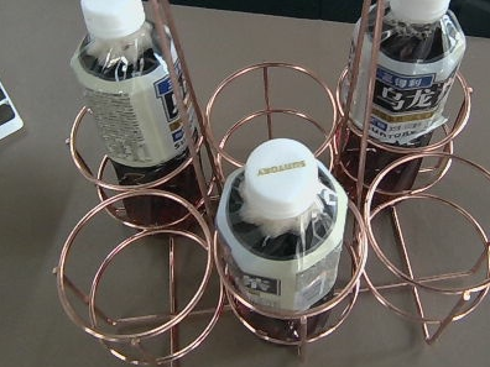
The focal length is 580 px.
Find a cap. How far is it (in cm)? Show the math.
Position in the image: (113, 6)
Opposite edges: (84, 14), (141, 2)
Span in the image = sqrt((141 - 84)^2 + (14 - 2)^2) = 58 px
Real span: about 2.9 cm
Distance = focal length * real span / span in the image = 580 * 2.9 / 58 = 29.0 cm
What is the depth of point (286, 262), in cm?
25.2
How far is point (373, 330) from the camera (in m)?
0.402
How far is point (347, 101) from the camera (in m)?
0.343
